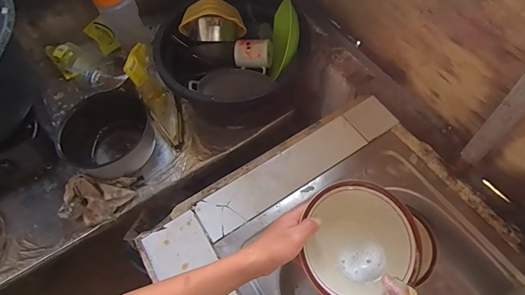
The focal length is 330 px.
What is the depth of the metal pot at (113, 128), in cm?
92.3
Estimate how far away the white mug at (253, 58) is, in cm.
96.6
